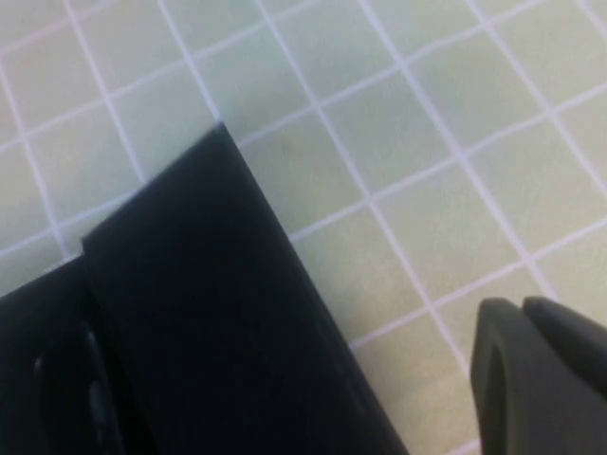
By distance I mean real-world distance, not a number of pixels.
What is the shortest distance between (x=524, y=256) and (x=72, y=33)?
25.2 cm

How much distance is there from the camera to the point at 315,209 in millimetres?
260

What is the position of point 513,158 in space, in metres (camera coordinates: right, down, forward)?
(0.094, -0.036, 0.258)

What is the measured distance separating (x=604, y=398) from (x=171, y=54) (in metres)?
0.27

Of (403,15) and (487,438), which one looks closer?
(487,438)

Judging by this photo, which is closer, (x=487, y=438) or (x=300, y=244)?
(x=487, y=438)

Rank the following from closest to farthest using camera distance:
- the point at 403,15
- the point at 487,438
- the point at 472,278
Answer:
the point at 487,438 → the point at 472,278 → the point at 403,15

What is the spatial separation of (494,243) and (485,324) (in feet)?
0.46

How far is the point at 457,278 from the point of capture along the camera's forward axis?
24.3 cm

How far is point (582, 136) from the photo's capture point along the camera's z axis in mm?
258

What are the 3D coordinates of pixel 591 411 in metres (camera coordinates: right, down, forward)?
(0.037, 0.022, 0.074)

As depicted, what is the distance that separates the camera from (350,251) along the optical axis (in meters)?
0.25

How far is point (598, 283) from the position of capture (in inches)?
9.30

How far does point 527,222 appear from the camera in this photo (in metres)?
0.25

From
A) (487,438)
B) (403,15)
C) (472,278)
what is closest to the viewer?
(487,438)

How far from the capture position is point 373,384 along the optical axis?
0.23m

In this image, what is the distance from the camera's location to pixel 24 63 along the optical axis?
0.998 feet

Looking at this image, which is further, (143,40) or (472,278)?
(143,40)

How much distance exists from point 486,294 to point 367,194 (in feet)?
0.22

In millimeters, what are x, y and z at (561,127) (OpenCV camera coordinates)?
(117, -51, 261)

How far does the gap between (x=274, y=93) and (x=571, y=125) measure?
13.8 centimetres

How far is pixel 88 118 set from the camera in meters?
0.29
